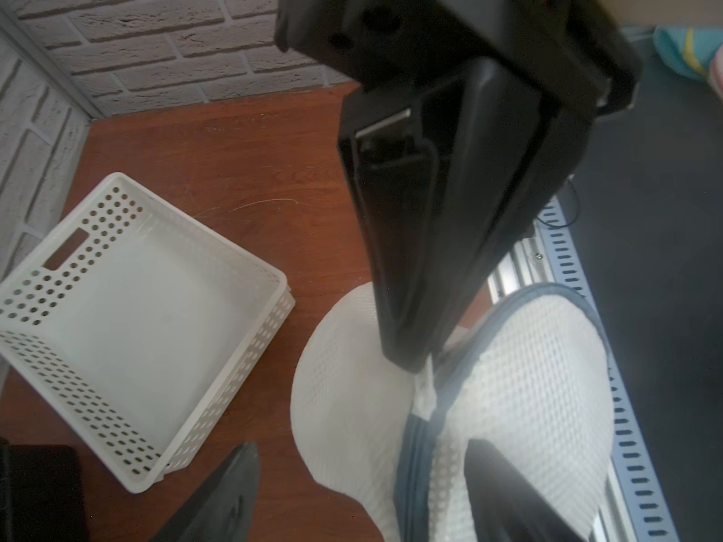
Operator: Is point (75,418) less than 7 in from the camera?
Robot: no
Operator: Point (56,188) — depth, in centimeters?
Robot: around 58 cm
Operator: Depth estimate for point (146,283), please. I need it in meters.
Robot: around 0.48 m
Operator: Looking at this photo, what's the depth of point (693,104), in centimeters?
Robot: around 49 cm
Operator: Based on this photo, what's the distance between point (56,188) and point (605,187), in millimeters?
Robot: around 940 mm
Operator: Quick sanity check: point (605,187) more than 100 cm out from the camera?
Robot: no
